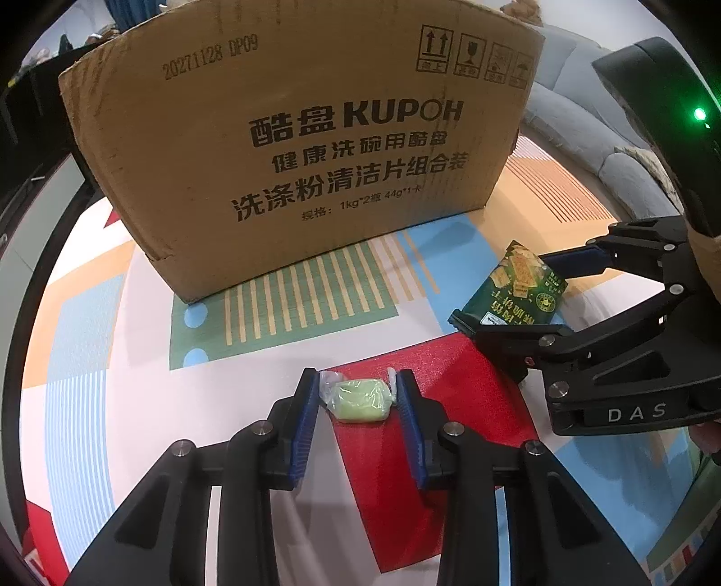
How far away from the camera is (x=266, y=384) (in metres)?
0.136

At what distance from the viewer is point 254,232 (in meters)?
0.143

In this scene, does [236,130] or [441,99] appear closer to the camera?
[236,130]

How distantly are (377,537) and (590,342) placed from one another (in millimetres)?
123

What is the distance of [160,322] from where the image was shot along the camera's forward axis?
6.06 inches

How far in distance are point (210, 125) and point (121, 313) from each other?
163mm

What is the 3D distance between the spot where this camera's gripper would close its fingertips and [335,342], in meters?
0.027

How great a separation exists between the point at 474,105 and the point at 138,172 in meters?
0.180

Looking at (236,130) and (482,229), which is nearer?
(236,130)

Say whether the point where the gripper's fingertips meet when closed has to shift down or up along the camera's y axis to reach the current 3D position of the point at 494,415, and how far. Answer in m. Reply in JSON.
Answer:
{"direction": "down", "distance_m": 0.023}

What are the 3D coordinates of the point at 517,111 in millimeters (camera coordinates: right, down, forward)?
(111, -135, 132)

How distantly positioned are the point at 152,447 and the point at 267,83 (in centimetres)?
19.3

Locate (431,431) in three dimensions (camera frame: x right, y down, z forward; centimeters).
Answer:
(2.3, 3.8, 7.7)

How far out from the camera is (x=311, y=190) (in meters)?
0.138

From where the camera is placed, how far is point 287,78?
0.083 m

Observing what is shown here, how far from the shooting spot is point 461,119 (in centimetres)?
12.9

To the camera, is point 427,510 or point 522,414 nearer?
point 427,510

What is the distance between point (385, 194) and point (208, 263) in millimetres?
114

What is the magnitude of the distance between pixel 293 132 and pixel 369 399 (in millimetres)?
125

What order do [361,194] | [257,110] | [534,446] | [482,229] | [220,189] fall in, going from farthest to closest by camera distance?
[482,229]
[361,194]
[220,189]
[257,110]
[534,446]

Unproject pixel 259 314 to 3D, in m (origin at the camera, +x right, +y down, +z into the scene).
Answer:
(-0.058, 0.005, 0.158)

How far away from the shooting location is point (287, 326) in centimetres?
15.4

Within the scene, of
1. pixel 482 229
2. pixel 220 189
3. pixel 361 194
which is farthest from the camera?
pixel 482 229

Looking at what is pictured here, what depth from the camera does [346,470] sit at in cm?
11.5

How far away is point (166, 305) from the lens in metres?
0.161

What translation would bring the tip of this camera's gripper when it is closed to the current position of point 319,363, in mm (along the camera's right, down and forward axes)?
(-20, -5, 13)

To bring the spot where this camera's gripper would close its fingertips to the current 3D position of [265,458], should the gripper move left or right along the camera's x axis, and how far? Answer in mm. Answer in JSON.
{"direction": "left", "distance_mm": 26}
